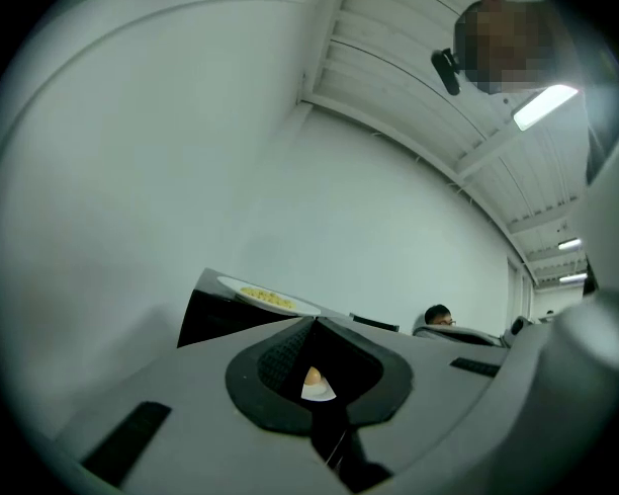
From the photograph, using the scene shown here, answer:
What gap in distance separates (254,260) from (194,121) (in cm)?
75.4

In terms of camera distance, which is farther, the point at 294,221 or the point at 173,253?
the point at 294,221

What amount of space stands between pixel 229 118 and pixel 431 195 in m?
1.848

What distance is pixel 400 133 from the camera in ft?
3.989

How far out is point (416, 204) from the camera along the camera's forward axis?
1.240 meters

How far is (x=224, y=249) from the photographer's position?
85.3cm

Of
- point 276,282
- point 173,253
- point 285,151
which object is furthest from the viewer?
point 285,151

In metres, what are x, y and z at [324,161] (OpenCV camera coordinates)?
(0.119, -0.712, 1.152)

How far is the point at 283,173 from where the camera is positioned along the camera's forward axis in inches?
41.92

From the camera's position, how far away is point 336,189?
1115 millimetres

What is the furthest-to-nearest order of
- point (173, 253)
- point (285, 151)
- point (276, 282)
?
point (285, 151), point (276, 282), point (173, 253)

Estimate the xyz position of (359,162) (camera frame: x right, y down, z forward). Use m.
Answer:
(0.446, -0.762, 1.216)

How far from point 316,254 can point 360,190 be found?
2.122 ft

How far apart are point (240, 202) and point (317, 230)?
1.766 ft

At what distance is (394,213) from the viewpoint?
1.171m

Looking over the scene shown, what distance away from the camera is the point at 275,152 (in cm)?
105.0

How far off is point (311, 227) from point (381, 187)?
0.752m

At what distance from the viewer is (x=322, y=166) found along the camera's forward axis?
113.8cm

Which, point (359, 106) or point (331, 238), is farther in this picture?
point (359, 106)

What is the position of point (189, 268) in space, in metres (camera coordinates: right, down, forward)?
(-0.571, 0.105, 0.624)

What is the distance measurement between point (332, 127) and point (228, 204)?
1260 mm

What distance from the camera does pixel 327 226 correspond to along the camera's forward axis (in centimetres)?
104.5

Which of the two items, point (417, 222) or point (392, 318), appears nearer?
point (392, 318)
